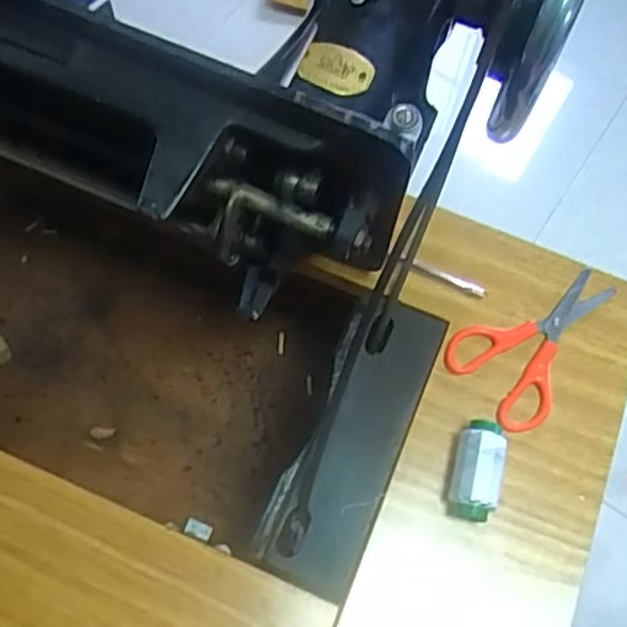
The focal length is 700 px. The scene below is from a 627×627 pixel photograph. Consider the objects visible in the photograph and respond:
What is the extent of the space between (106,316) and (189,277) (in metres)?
0.086

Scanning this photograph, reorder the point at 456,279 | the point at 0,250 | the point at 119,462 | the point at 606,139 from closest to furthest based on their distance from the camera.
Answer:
the point at 456,279
the point at 119,462
the point at 0,250
the point at 606,139

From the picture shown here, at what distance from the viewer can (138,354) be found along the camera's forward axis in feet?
2.093

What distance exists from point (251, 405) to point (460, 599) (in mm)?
288

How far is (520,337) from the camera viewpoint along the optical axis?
43.5 cm

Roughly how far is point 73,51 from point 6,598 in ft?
0.916

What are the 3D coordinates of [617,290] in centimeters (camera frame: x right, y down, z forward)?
(19.7, -1.5, 44.6)

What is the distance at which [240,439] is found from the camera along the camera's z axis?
616 mm

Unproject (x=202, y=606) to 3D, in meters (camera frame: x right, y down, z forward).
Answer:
(-0.059, 0.157, 0.381)

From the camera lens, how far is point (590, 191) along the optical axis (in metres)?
1.326

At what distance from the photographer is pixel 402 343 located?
43.5 cm

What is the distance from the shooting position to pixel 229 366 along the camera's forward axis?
25.11 inches

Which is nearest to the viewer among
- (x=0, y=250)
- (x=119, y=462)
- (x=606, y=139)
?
(x=119, y=462)

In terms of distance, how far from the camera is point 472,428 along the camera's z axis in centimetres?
39.7

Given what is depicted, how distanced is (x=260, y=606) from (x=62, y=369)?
1.082 ft

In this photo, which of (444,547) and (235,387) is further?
(235,387)

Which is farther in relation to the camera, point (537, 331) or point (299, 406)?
point (299, 406)

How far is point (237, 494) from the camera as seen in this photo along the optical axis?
1.956 ft

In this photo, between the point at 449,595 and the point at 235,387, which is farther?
the point at 235,387

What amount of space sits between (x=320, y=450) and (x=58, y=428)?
291 mm

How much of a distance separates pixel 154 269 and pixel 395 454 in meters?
0.347

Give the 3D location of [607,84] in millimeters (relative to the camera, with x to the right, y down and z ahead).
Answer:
(583, -453, 1348)

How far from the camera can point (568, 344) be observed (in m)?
0.433
